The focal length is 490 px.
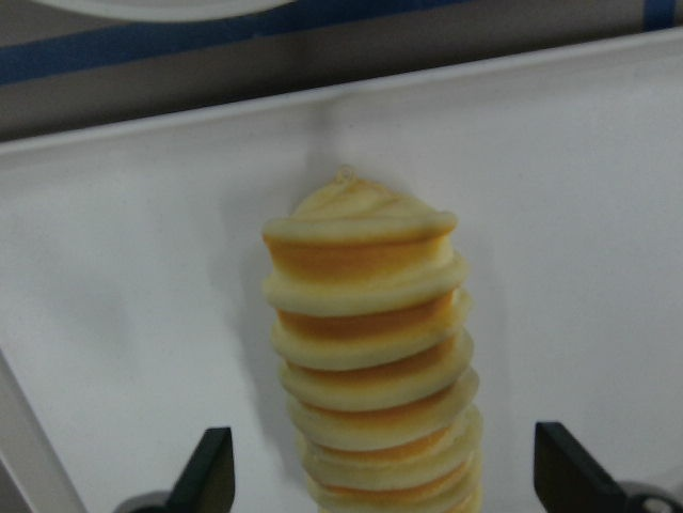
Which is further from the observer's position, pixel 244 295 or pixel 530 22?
pixel 244 295

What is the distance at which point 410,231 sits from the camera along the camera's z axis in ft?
0.44

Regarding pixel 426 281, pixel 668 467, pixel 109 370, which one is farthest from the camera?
pixel 668 467

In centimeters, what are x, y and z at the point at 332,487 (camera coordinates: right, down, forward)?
(-0.5, 7.9, 16.6)

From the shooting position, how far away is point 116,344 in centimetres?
17.9

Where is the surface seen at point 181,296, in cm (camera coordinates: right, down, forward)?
(-5.8, 1.5, 17.3)

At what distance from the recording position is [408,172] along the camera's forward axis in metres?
0.16

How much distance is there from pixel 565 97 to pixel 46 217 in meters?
0.17

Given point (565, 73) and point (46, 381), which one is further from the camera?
point (46, 381)

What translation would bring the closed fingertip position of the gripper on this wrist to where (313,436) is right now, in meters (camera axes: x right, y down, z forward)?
(-0.022, -0.001, -0.002)

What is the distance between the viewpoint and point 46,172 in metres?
0.15

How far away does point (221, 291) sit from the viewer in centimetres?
17.4

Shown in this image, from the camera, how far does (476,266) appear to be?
0.18 m

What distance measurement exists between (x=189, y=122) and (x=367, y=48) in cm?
5.8

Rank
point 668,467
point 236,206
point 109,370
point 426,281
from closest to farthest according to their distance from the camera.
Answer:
1. point 426,281
2. point 236,206
3. point 109,370
4. point 668,467

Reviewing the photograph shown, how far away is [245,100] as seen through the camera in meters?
0.15

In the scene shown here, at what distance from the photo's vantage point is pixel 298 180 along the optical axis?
15.9cm

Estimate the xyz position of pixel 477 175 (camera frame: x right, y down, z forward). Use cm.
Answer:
(4.3, -2.6, 16.3)

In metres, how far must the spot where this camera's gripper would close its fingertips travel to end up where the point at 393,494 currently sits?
0.02

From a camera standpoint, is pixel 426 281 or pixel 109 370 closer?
pixel 426 281

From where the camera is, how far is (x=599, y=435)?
0.21 m

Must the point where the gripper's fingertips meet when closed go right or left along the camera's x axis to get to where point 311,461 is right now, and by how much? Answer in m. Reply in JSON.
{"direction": "left", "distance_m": 0.023}

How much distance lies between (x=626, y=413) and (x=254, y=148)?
0.621 feet

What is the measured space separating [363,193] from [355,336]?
0.135 ft

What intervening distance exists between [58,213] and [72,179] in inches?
0.51

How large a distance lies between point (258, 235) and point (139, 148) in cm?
4.6

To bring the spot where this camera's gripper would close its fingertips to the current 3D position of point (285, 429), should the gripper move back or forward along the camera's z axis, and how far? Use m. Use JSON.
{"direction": "forward", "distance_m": 0.041}
